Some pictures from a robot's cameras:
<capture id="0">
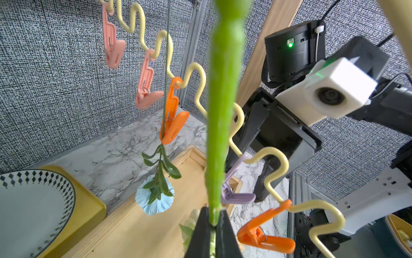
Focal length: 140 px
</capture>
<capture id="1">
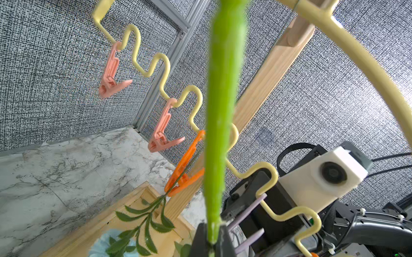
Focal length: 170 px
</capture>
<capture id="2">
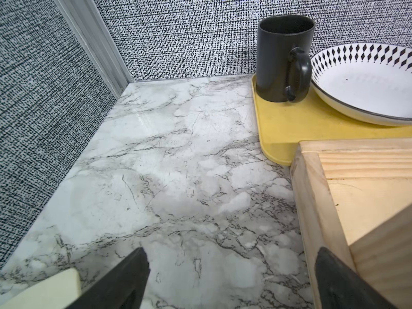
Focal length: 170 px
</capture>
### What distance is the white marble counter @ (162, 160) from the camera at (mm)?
249 mm

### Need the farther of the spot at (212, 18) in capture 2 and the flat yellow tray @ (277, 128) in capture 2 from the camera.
the spot at (212, 18) in capture 2

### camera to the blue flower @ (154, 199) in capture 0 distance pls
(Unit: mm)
240 mm

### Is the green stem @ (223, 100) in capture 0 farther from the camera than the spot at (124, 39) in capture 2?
no

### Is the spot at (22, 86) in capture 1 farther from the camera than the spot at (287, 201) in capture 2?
yes

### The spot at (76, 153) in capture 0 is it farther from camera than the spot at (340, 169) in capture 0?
no

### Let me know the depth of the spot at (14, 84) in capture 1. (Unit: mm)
356 mm

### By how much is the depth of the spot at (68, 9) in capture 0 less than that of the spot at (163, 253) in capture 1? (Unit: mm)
103 mm

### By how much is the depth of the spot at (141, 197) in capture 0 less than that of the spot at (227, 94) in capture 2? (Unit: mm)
71 mm

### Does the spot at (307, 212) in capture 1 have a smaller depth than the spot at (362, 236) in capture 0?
yes

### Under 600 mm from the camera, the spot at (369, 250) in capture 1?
yes

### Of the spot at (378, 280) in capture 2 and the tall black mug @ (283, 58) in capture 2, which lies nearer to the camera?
the spot at (378, 280) in capture 2

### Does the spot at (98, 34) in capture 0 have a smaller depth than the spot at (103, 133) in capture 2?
no

